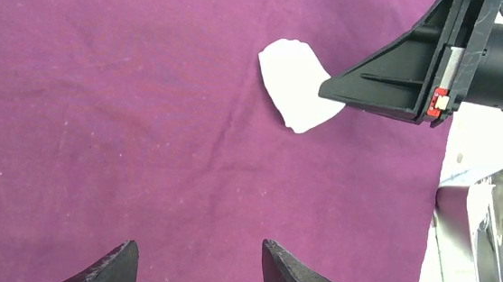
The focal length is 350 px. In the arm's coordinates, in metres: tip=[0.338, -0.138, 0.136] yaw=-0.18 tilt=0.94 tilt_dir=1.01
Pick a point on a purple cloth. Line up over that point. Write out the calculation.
Purple cloth: pixel (100, 113)
Where the gripper would land: (130, 222)
Gap right in the picture ≈ -0.022 m
Gap up in the picture ≈ 0.077 m
Picture right, in the arm's axes = (cos(yaw), sin(yaw)) = (cos(-0.18), sin(-0.18)) = (0.984, -0.179)
Picture up, in the arm's axes = (-sin(yaw), cos(yaw)) = (0.179, 0.984)
Move = gap right × picture right + gap up × picture up = -0.022 × (0.984, -0.179) + 0.077 × (0.179, 0.984) = (-0.008, 0.080) m
Goal = tip + move = (0.338, -0.138) + (-0.008, 0.080) = (0.330, -0.058) m
Length of the move = √((-0.008)² + 0.080²) = 0.080 m
Lined up to begin with (within 0.02 m)? 0.080 ≥ 0.02, so no
